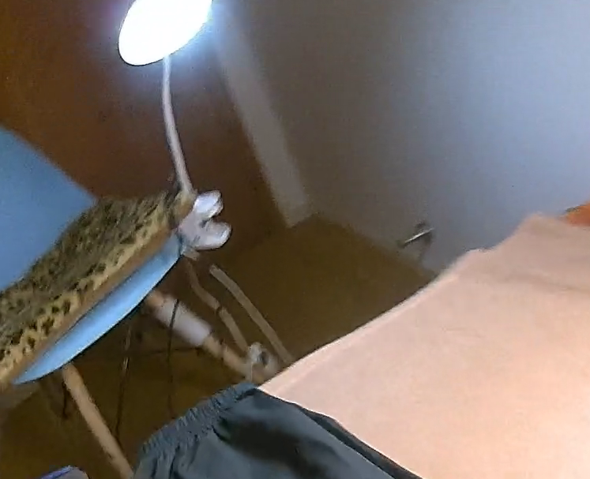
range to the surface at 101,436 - 696 millimetres
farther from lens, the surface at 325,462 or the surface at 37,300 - the surface at 37,300
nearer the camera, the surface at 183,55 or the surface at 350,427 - the surface at 350,427
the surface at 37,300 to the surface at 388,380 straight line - 563 millimetres
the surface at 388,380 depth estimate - 357 millimetres
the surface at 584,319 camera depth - 327 millimetres
